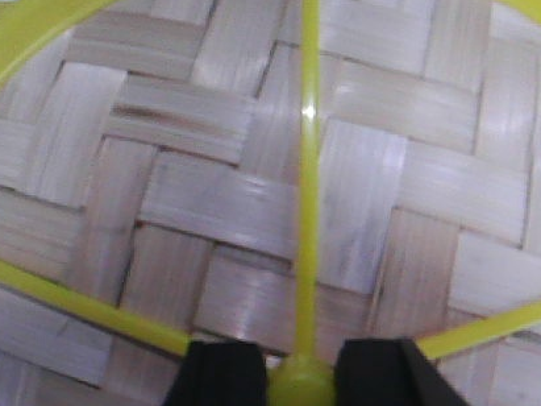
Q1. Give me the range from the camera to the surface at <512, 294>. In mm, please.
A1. 128mm

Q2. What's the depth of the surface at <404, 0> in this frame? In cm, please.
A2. 14.6cm

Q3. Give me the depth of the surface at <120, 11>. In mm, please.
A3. 147mm

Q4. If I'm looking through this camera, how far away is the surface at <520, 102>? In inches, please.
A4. 5.5in

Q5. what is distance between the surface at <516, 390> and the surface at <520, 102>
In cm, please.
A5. 6.1cm

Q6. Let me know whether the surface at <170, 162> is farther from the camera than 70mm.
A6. yes

